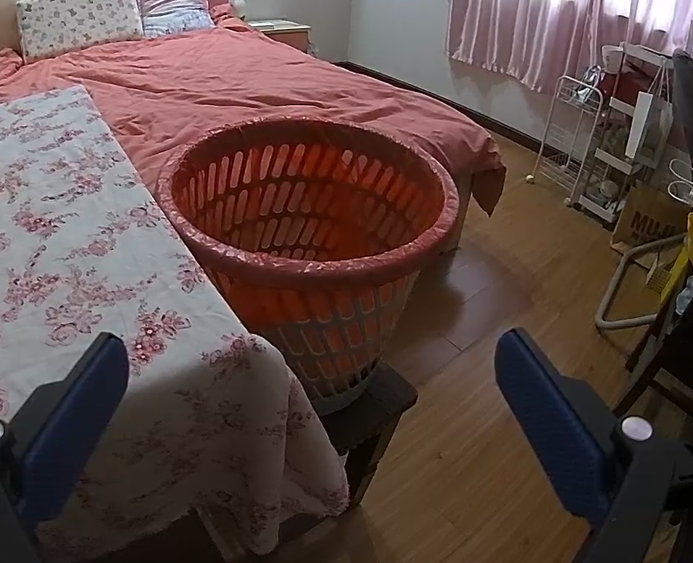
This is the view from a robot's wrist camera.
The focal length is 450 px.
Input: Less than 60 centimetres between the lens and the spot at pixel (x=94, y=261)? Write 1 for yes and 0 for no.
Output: 1
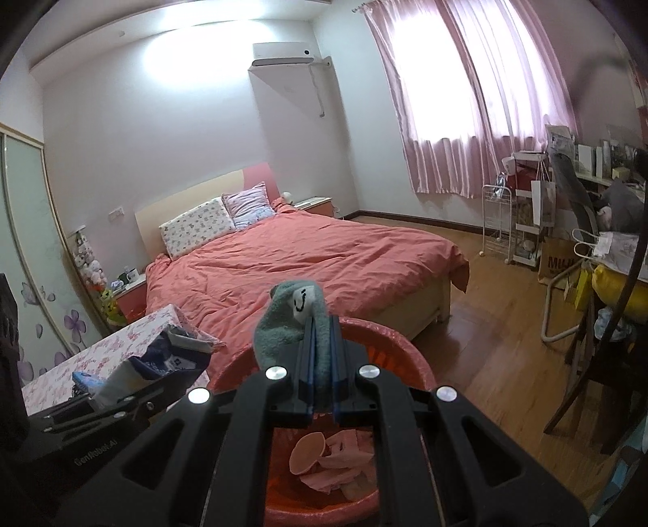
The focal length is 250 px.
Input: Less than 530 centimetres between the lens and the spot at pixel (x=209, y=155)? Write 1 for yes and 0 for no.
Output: 1
